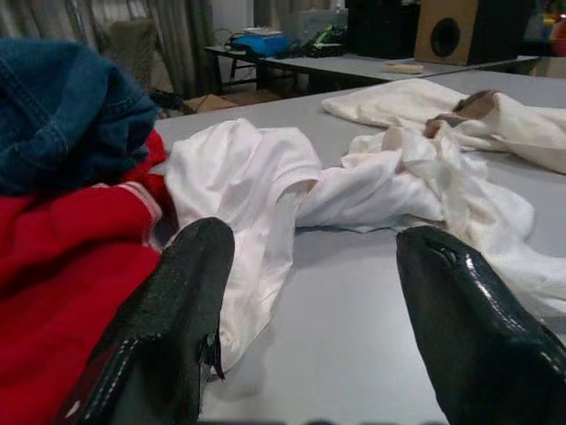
Prompt: Looking at this photo, what's the depth of the point at x=20, y=141?
Response: about 24.5 centimeters

Prompt: What distance separates the point at x=203, y=254 from the camera?
Response: about 7.9 centimeters

Prompt: The point at x=532, y=262 is how far from the camera?
Response: about 23.8 centimeters

Prompt: The point at x=20, y=141 to the point at x=541, y=211, how far?
Response: about 42.7 centimeters

Prompt: The point at x=541, y=211 and the point at x=522, y=182: which one is nearer to the camera?
Response: the point at x=541, y=211

